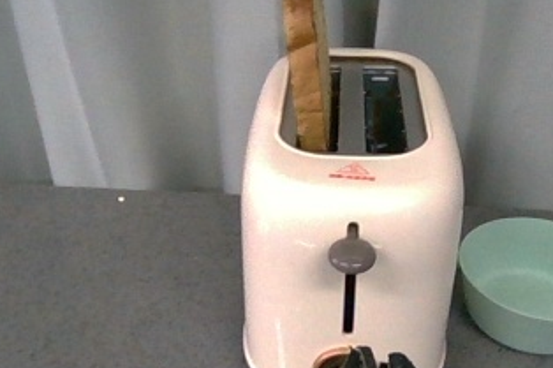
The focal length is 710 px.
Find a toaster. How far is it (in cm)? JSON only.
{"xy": [351, 226], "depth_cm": 36.6}
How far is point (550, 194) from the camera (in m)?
0.645
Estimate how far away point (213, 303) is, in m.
0.544
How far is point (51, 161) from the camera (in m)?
0.675
